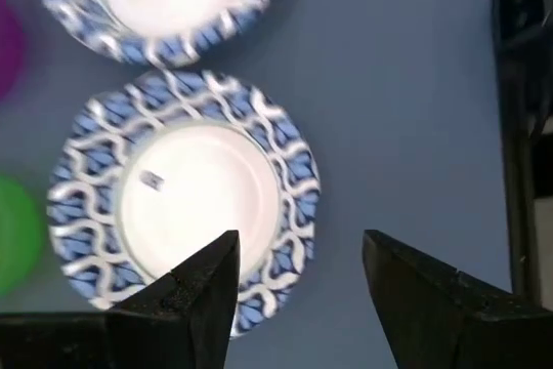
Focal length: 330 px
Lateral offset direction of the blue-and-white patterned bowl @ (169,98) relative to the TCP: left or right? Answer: Left for the blue-and-white patterned bowl @ (169,98).
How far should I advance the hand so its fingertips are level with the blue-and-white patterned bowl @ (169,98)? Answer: 150 mm more.
